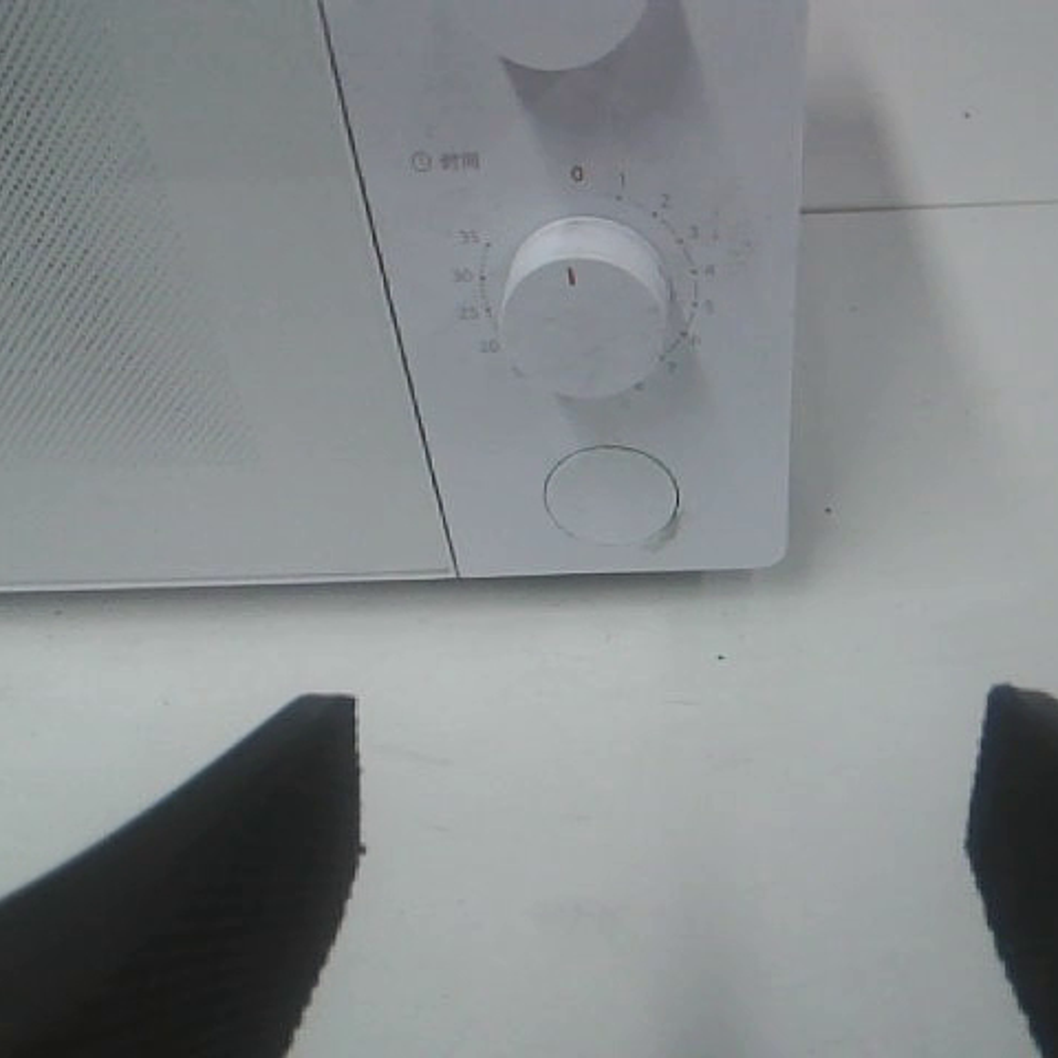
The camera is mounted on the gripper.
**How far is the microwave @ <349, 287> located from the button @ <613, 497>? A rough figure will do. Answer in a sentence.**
They're about 85 millimeters apart.

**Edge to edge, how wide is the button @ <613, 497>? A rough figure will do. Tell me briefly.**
About 35 millimeters across.

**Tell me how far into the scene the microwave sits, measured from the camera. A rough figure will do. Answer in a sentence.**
The microwave sits about 251 millimeters away.

